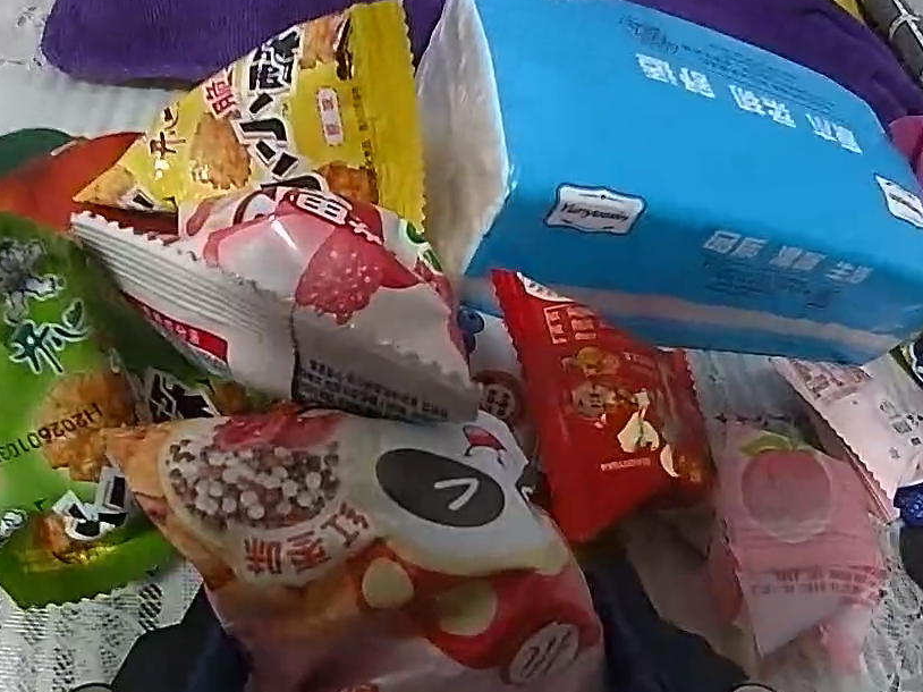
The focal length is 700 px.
1. For a 0.5 inches opening, is the pink snack packet at pixel 297,295 narrow enough?
No
2. Which is nearer to the camera, would you say: the pink snack packet at pixel 297,295 or the blue tissue pack at pixel 632,157? Tell me briefly.
It looks like the pink snack packet is nearer.
3. What's the as-the-crow-flies distance from the pink snack packet at pixel 297,295 to the blue tissue pack at pixel 632,157? Roughly is fine. Tell me briefly.
Roughly 3 inches.
